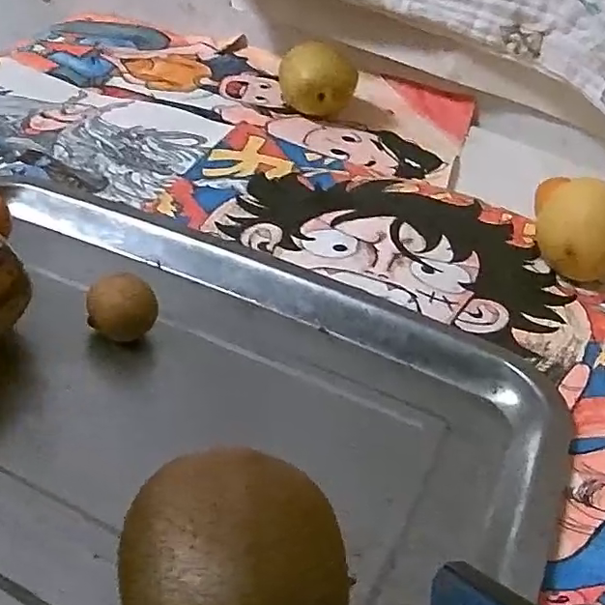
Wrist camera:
Am I right that the kiwi @ (122, 306) is wider than 0.6 in? yes
